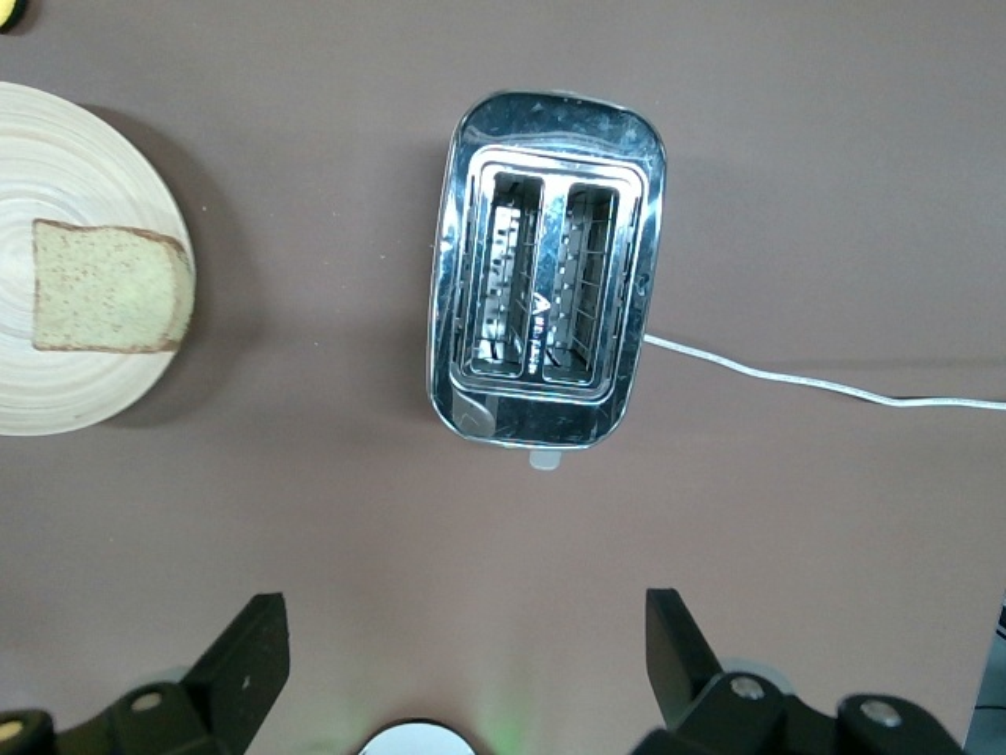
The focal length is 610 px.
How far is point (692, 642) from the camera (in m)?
0.121
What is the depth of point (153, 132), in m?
0.561
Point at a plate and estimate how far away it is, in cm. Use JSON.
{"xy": [95, 395], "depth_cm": 58.2}
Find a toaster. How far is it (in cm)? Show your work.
Pixel: (547, 268)
Endpoints: (522, 448), (564, 95)
Size in the image = √((564 − 522)² + (448 − 95)²) = 355 px
Physical size ≈ 24.5 cm
Depth = focal length × physical size ÷ size in the image = 610 × 24.5 ÷ 355 = 42.1 cm
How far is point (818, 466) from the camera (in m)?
0.661
